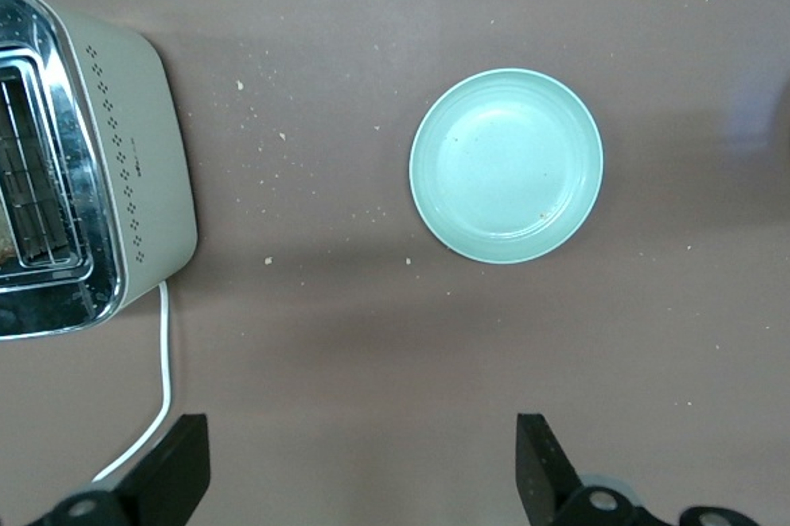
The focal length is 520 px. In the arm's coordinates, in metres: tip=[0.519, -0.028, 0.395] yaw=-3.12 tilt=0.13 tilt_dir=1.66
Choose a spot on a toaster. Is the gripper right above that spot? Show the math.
Toaster: at (80, 218)
Spot straight below the gripper: (383, 203)
Offset right in the picture ≈ -0.212 m
Offset up in the picture ≈ 0.027 m, ignoring height (the point only appears below the landing spot because of the viewpoint)
Picture right, in the arm's axes = (cos(yaw), sin(yaw)) = (cos(-3.12), sin(-3.12)) = (-1.000, -0.022)
Picture up, in the arm's axes = (-sin(yaw), cos(yaw)) = (0.022, -1.000)
Move = offset right × picture right + offset up × picture up = -0.212 × (-1.000, -0.022) + 0.027 × (0.022, -1.000) = (0.213, -0.022) m
New position = tip + move = (0.519, -0.028) + (0.213, -0.022) = (0.732, -0.050) m
Distance to move = √(0.213² + (-0.022)²) = 0.214 m
Lined up (within 0.02 m)? 0.214 ≥ 0.02, so no
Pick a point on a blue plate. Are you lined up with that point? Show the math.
Blue plate: at (508, 147)
Spot straight below the gripper: (383, 203)
Offset right in the picture ≈ 0.130 m
Offset up in the picture ≈ 0.057 m
Picture right, in the arm's axes = (cos(yaw), sin(yaw)) = (cos(-3.12), sin(-3.12)) = (-1.000, -0.022)
Picture up, in the arm's axes = (-sin(yaw), cos(yaw)) = (0.022, -1.000)
Move = offset right × picture right + offset up × picture up = 0.130 × (-1.000, -0.022) + 0.057 × (0.022, -1.000) = (-0.129, -0.060) m
New position = tip + move = (0.519, -0.028) + (-0.129, -0.060) = (0.390, -0.088) m
Distance to move = √((-0.129)² + (-0.060)²) = 0.142 m
Lined up (within 0.02 m)? 0.142 ≥ 0.02, so no
